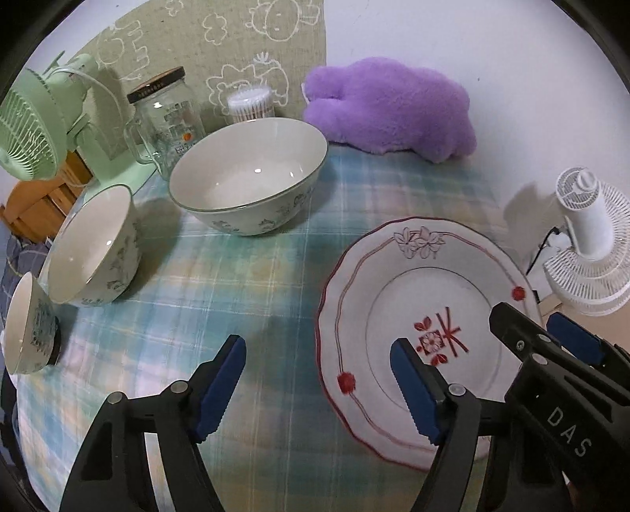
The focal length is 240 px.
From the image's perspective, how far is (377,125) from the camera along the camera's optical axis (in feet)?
0.749

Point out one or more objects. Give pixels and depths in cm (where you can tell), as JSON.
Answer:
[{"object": "checked tablecloth", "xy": [244, 276], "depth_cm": 19.1}, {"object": "large bowl", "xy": [248, 177], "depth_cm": 20.6}, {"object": "glass jar", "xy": [167, 114]}, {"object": "medium bowl", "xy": [93, 248]}, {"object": "purple plush cushion", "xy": [389, 106], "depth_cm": 21.3}, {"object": "small bowl", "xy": [28, 325]}]

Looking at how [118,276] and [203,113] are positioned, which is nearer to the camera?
[118,276]

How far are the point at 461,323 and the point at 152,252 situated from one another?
0.290 m

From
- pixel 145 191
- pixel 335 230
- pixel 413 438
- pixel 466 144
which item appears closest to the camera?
pixel 413 438

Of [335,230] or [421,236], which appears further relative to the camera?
[335,230]

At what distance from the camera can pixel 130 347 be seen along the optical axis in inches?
6.33

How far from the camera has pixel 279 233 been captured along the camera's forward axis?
21.0 cm

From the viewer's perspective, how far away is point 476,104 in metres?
0.247

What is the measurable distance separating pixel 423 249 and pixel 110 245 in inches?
9.29

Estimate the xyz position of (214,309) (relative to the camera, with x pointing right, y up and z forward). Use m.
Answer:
(-0.081, -0.027, 0.178)

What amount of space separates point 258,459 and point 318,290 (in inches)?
5.23

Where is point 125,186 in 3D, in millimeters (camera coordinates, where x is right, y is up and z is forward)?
(-178, 82, 160)

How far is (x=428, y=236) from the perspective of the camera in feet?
0.559

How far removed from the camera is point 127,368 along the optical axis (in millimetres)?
151

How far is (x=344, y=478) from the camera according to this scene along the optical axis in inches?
4.59

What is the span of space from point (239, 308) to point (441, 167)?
0.279 meters

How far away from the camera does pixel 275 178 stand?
206 mm
